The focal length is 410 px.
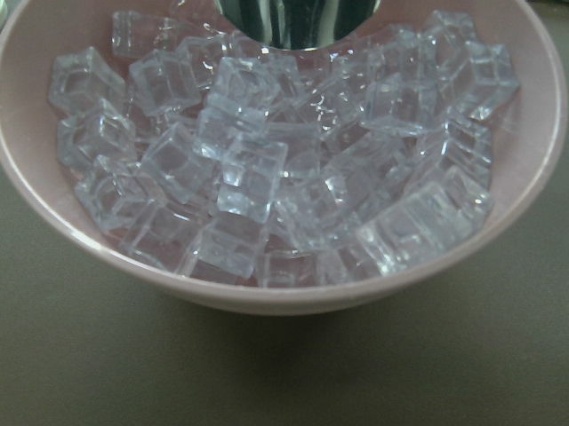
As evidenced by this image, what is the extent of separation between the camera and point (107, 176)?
0.497ft

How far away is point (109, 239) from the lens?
14.9 centimetres

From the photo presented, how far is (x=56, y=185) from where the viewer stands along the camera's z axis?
14.4 centimetres

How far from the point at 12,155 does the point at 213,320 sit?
0.353 feet

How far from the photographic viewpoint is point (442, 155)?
155mm

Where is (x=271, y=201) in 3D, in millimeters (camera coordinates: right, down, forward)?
(-5, -5, 156)

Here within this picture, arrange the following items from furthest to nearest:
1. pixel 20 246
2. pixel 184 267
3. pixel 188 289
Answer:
pixel 20 246 → pixel 184 267 → pixel 188 289

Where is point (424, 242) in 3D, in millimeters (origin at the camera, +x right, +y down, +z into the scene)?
(42, 8, 125)

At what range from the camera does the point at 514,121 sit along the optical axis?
0.536ft

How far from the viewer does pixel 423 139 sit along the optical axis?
176 mm

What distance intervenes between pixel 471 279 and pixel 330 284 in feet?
0.33

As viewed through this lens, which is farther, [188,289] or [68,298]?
[68,298]

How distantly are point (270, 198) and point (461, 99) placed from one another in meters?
0.09

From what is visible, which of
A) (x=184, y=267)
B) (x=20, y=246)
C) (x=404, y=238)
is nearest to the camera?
(x=404, y=238)

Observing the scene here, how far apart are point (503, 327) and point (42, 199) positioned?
0.649 ft

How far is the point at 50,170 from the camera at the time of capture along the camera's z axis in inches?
5.77

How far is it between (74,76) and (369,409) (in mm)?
183

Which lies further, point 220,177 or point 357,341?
point 357,341

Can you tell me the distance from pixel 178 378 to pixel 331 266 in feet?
0.29

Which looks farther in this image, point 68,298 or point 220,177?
point 68,298

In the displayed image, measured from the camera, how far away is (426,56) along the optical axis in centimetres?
18.4

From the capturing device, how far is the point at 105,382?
179 millimetres

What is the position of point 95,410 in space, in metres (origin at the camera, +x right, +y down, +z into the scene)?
(-0.080, 0.082, 0.173)
